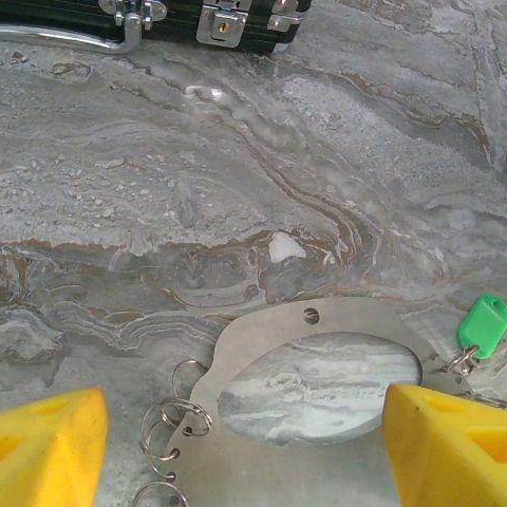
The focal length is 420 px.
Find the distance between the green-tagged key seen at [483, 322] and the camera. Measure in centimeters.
24.4 centimeters
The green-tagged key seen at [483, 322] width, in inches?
1.0 inches
